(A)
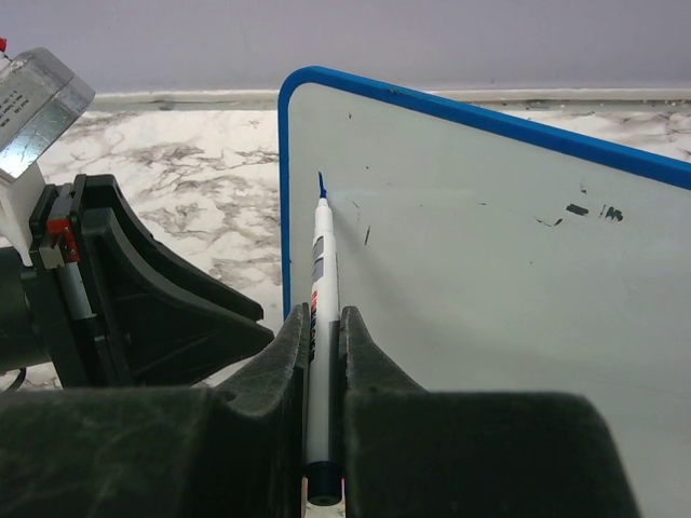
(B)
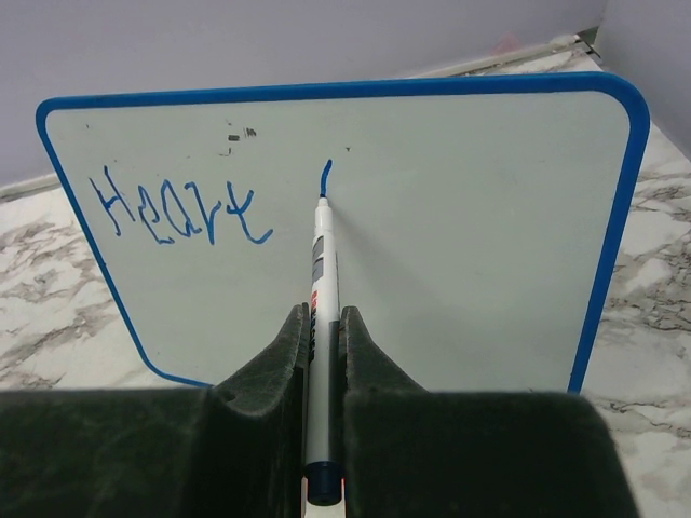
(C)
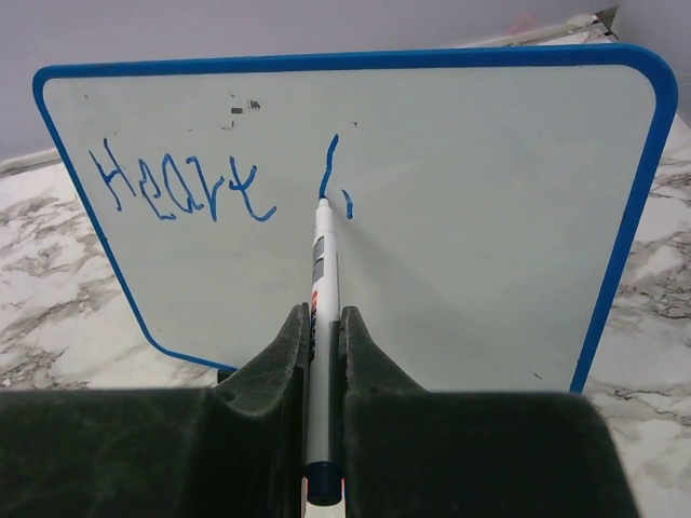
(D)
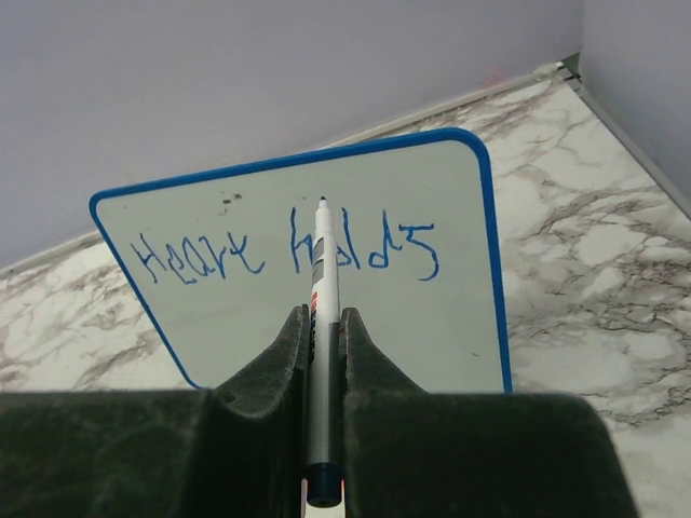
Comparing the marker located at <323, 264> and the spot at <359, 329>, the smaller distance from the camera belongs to the spot at <359, 329>.
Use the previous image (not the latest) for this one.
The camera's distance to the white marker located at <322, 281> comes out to 14.8cm.
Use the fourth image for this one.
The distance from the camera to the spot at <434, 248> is 25.3cm.
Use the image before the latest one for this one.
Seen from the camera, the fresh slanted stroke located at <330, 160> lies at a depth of 19.1cm.
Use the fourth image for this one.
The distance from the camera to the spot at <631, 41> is 44.6cm.
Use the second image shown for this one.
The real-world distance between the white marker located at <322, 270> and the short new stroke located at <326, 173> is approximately 6.0cm.
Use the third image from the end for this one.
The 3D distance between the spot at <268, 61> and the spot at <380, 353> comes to 49.6cm.
